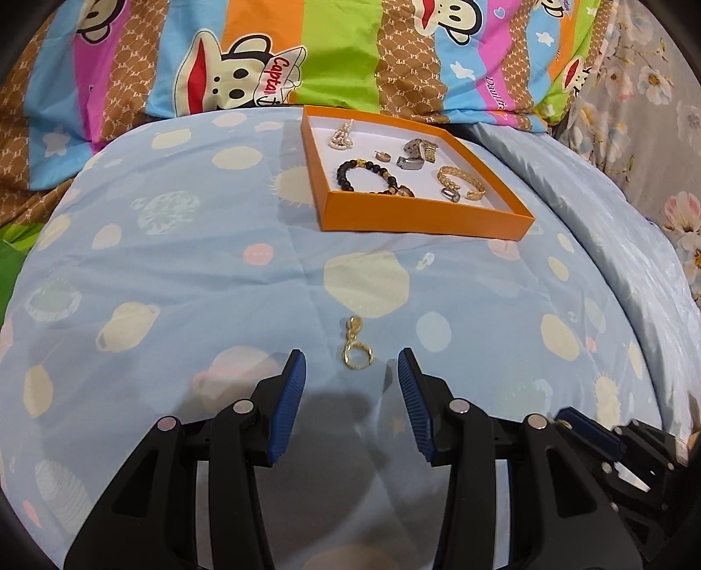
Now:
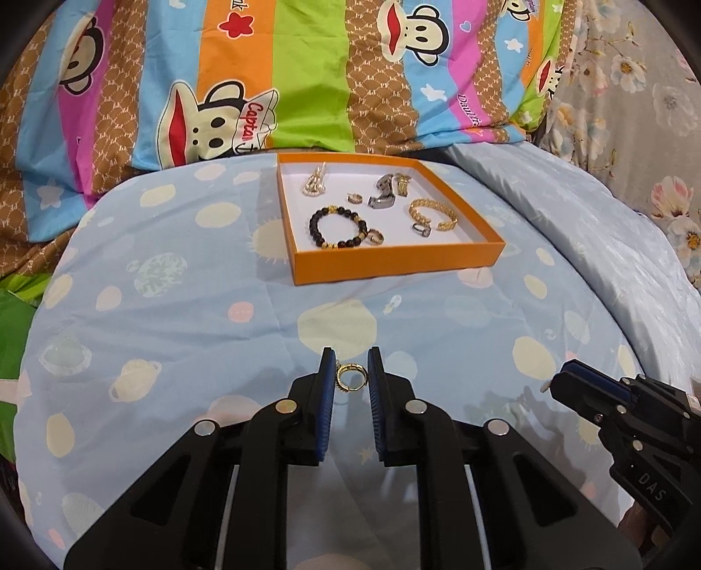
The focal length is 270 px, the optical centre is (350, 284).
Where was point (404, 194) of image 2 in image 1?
[432, 160]
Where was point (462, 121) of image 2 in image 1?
[488, 102]
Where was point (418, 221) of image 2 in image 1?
[447, 186]
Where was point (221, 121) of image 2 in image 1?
[245, 72]
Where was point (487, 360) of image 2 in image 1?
[517, 331]
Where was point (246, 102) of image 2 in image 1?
[272, 56]
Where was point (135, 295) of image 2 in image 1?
[137, 233]
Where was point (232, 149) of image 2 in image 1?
[254, 101]
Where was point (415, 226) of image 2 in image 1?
[444, 191]
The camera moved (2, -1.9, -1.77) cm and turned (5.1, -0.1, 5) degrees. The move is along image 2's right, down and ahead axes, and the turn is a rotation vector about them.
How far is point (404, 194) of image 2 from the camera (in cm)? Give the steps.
Same point in image 1: (432, 160)
Lens distortion: too large to triangulate
Depth by eye ≈ 33.2 cm
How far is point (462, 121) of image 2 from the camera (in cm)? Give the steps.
Same point in image 1: (488, 102)
Lens distortion: too large to triangulate
Depth by eye ≈ 50.5 cm
